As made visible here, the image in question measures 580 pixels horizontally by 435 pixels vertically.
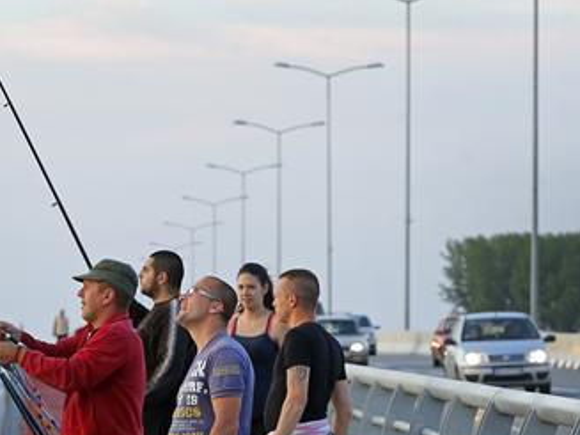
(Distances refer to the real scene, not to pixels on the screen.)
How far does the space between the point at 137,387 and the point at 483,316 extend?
42.5 m

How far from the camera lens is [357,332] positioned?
250ft

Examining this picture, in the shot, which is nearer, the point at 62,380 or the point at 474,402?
the point at 62,380

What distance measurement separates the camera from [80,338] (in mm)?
11741

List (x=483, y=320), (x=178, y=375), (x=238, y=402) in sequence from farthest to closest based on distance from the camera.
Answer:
(x=483, y=320), (x=178, y=375), (x=238, y=402)

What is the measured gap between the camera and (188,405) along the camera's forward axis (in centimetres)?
1086

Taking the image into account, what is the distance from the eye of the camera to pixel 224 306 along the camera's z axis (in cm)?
1083

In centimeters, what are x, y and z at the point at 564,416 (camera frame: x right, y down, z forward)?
(129, 93, 1272)

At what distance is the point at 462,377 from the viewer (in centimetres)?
5202

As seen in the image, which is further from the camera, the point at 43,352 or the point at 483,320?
the point at 483,320

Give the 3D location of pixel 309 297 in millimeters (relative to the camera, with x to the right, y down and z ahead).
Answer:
(90, 368, 12464)

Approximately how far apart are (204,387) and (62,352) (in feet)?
3.80

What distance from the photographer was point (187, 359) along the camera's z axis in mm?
13887

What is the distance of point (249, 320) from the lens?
13510mm

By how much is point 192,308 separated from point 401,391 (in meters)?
9.33

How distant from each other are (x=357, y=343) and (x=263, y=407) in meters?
57.1

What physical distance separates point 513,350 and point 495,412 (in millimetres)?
37262

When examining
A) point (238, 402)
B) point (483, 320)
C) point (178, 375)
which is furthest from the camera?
point (483, 320)

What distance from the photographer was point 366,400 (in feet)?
72.8

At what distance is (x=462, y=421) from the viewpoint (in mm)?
16605

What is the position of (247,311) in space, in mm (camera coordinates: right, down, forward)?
(-213, 470, 13503)

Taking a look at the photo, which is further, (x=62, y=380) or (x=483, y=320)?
(x=483, y=320)

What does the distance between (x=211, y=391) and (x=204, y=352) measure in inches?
6.2
